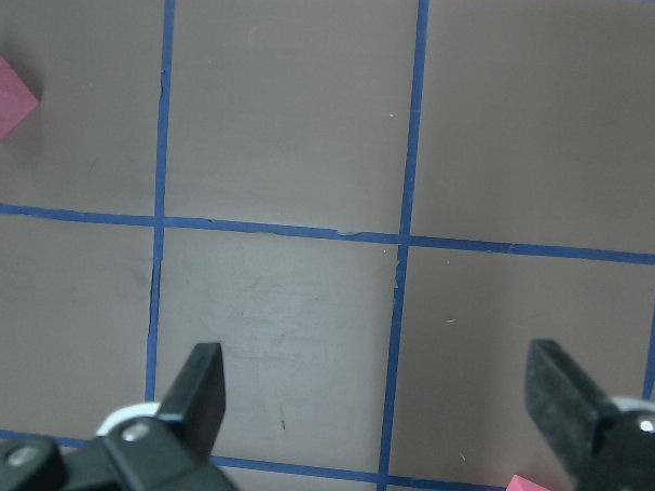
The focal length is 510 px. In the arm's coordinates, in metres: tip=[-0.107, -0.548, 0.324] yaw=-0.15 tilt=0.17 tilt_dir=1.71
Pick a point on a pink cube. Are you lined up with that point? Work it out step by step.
Pink cube: pixel (0, 96)
Where the gripper would land: (374, 255)
Offset right in the image ≈ -0.327 m
Offset up in the image ≈ 0.149 m
Image right, in the arm's axes = (cos(yaw), sin(yaw)) = (cos(-0.15), sin(-0.15)) = (0.989, -0.149)
Image up, in the arm's axes = (-sin(yaw), cos(yaw)) = (0.149, 0.989)
Move = offset right · image right + offset up · image up = -0.327 · (0.989, -0.149) + 0.149 · (0.149, 0.989) = (-0.301, 0.196) m
Goal = tip + move = (-0.107, -0.548) + (-0.301, 0.196) = (-0.408, -0.352) m
Distance to move = √((-0.301)² + 0.196²) = 0.359 m
Lined up (within 0.02 m)? 0.359 ≥ 0.02, so no
